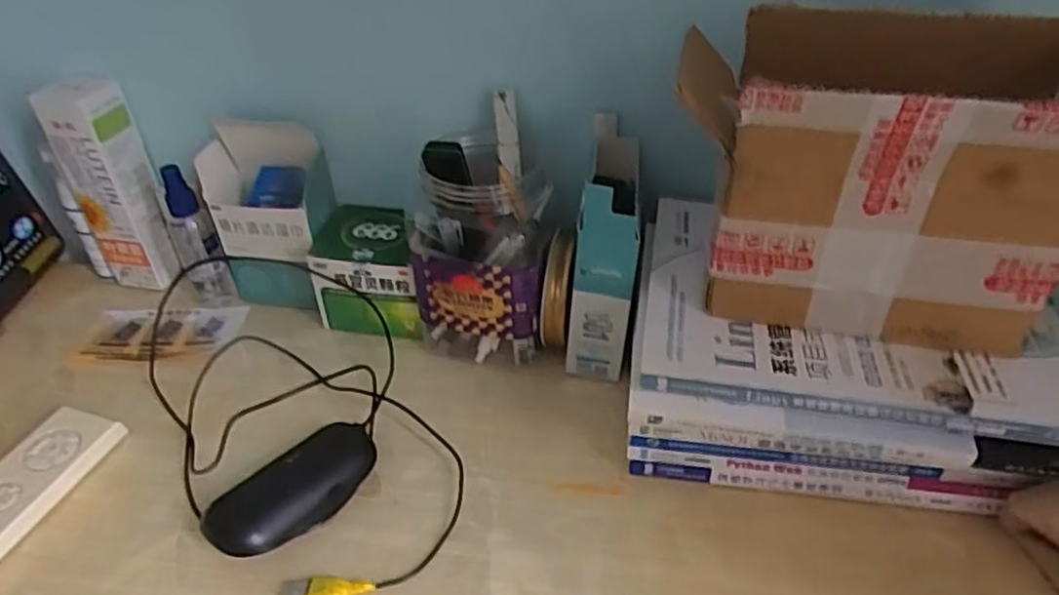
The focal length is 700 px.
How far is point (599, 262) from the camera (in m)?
0.497
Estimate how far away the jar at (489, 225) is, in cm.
51.5
